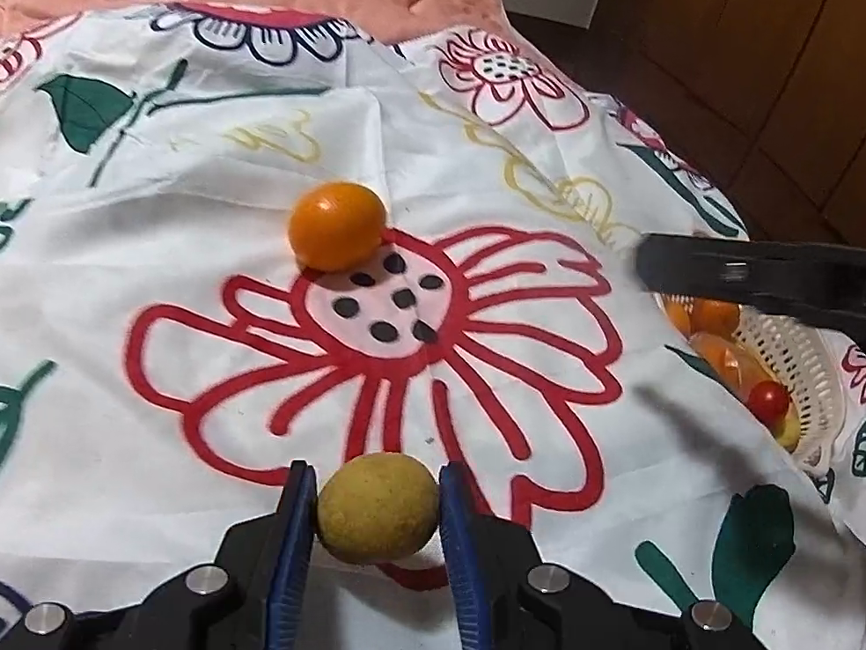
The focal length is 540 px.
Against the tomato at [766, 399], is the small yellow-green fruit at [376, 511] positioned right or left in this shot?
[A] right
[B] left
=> B
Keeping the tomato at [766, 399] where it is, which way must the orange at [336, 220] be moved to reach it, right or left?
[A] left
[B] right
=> B
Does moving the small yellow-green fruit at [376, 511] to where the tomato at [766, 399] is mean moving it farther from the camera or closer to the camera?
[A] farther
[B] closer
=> A
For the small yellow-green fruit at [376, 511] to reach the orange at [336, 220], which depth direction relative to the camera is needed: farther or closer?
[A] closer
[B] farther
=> B
